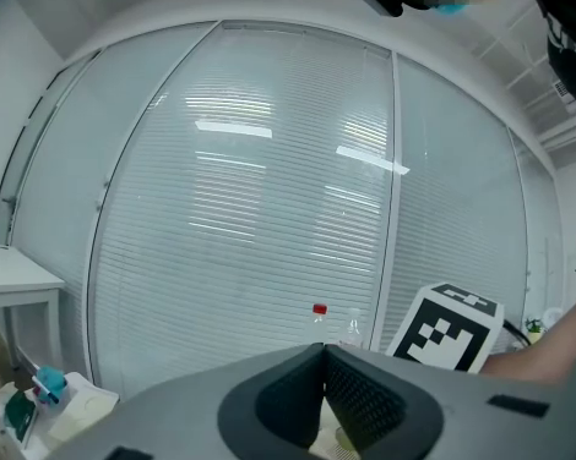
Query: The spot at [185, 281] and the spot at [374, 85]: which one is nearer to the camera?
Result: The spot at [185, 281].
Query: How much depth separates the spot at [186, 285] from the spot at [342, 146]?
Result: Approximately 0.094 m.
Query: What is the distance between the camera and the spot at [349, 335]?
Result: Approximately 0.379 m.
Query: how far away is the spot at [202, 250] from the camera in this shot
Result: Approximately 0.595 m.
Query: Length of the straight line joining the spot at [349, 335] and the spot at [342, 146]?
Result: Approximately 0.651 m.
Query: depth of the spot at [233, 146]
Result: Approximately 0.666 m.
